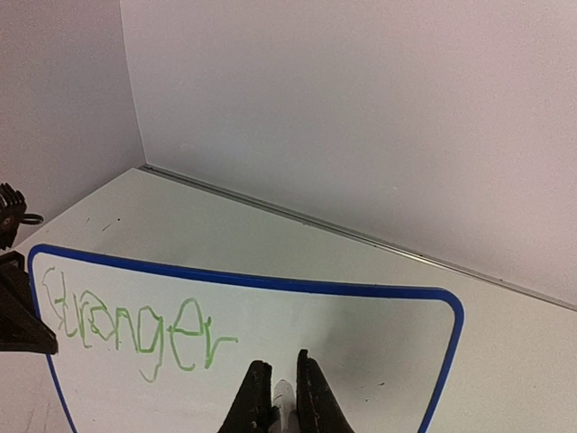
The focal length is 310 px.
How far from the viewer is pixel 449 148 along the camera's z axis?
1.244 feet

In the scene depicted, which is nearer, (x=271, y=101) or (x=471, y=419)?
(x=471, y=419)

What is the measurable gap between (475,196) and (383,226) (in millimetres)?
166

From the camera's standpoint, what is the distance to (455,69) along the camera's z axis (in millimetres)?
317

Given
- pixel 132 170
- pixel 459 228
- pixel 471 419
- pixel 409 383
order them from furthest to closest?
1. pixel 132 170
2. pixel 459 228
3. pixel 471 419
4. pixel 409 383

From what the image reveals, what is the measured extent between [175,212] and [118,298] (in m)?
0.405

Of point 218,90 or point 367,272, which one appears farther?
point 218,90

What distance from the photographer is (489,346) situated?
32.4cm

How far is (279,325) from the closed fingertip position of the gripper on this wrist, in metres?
0.072

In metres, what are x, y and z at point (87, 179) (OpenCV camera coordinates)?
(-0.447, -0.086, 0.614)

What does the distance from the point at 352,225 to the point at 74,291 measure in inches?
17.73

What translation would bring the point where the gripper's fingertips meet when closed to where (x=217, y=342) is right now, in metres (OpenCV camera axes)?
(-0.040, 0.023, 0.077)

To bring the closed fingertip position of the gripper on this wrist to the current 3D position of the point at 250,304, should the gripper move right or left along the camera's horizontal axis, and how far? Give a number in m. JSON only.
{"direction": "left", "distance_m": 0.020}

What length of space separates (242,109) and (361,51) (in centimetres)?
23.6

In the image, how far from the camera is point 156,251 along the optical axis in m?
0.475

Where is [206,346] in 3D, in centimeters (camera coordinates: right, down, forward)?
(-4.6, 7.8, 17.3)

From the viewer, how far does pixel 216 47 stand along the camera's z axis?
47.4cm

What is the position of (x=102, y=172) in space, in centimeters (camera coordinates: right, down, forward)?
(-42.6, -10.6, 64.8)

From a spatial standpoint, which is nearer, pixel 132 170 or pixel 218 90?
pixel 218 90

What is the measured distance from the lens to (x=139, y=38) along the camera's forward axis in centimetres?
54.4

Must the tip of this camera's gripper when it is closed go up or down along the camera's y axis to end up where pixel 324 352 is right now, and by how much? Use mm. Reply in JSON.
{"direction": "down", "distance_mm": 25}

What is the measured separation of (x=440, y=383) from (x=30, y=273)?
11.95 inches

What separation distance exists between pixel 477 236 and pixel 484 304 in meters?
0.107

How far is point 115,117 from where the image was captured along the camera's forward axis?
63.5 centimetres

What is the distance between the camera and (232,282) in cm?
16.5

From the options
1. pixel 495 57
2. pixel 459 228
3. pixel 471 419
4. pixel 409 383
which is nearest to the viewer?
pixel 409 383

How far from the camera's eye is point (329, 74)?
0.412 m
